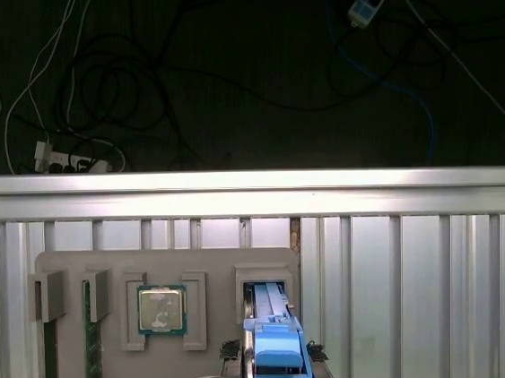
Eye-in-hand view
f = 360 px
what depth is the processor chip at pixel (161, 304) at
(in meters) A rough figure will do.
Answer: Looks like 0.26 meters.
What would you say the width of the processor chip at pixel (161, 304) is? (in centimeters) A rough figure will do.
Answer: Approximately 4 centimeters.
